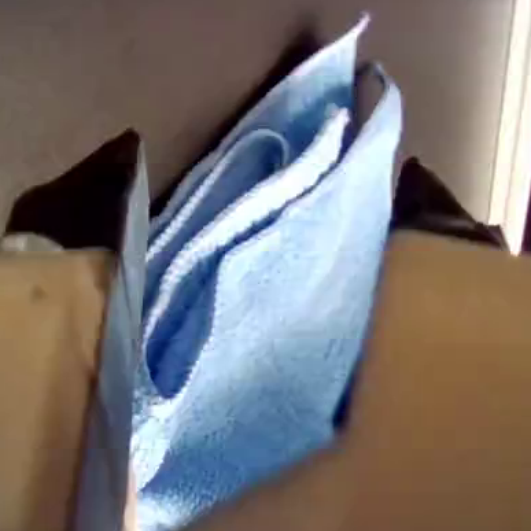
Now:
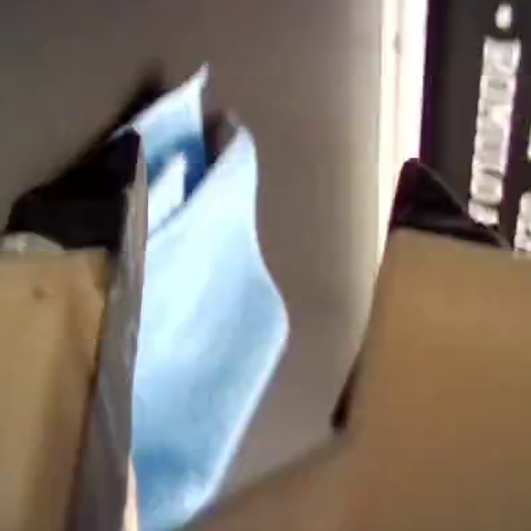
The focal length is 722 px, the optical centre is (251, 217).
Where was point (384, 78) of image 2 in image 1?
[516, 27]
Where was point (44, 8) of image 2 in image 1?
out of view
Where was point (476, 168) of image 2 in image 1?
out of view
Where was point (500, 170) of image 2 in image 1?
out of view
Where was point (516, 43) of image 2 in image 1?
out of view
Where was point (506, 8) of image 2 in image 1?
out of view
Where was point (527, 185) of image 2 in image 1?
out of view
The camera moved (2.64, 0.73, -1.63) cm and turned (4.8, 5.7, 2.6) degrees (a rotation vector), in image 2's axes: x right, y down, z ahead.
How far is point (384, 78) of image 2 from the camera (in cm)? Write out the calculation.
Same point in image 1: (516, 27)
Lens distortion: small
Corrected for the turn = (516, 27) rotated by (-4.8, -5.7, -2.6) degrees = (426, 85)
Parallax in x = 426 - 384 = 42 px
Pixels from centre = 426 - 251 = 175 px
Depth = (focal length * move right - pixels from centre * move ahead) / parallax = (722 * 2.64 - 175 * (-1.63)) / 42 = (1906.08 - (-285.25)) / 42 = 2191.33 / 42 = 52.2 cm
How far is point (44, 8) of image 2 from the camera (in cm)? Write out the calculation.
Same point in image 1: out of view, so can't triangulate
Depth by eye ~ 19.5 cm
